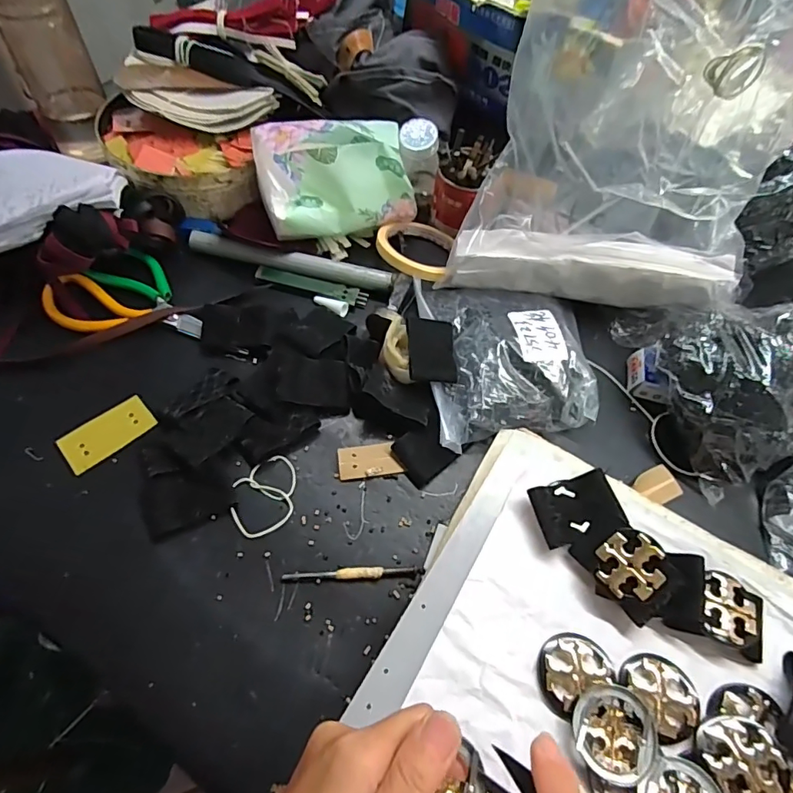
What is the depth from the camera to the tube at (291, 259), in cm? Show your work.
Edges: (188, 240), (392, 283)
True size parallel to the image plane: about 20.5 cm
Size in the image = sqrt((392 - 188)^2 + (283 - 240)^2) = 208 px
Focal length: about 500 px
Depth = focal length * true size / size in the image = 500 * 20.5 / 208 = 49.3 cm
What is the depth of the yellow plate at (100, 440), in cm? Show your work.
Edges: (65, 460), (148, 409)
True size parallel to the image plane: about 7.8 cm
Size in the image = sqrt((148 - 65)^2 + (460 - 409)^2) = 97 px
Depth = focal length * true size / size in the image = 500 * 7.8 / 97 = 40.2 cm
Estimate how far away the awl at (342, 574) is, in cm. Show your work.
Edges: (281, 576), (419, 572)
True size parallel to the image plane: about 9.8 cm
Size in the image = sqrt((419 - 281)^2 + (576 - 572)^2) = 138 px
Depth = focal length * true size / size in the image = 500 * 9.8 / 138 = 35.5 cm
